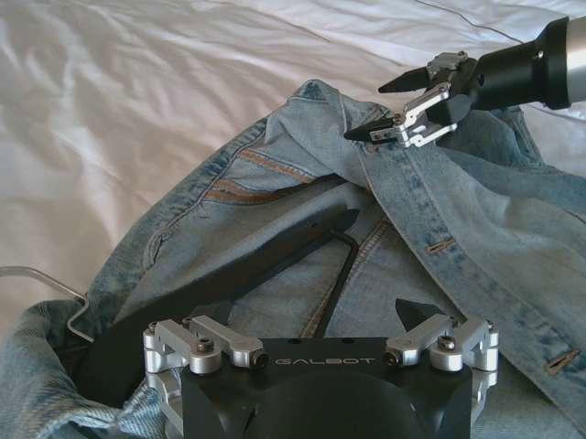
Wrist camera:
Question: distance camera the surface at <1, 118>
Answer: 448 mm

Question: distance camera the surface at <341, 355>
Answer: 136 mm

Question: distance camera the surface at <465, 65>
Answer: 339 mm

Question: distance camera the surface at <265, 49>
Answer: 717 mm

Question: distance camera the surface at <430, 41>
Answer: 730 mm

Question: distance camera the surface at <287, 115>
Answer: 391 mm

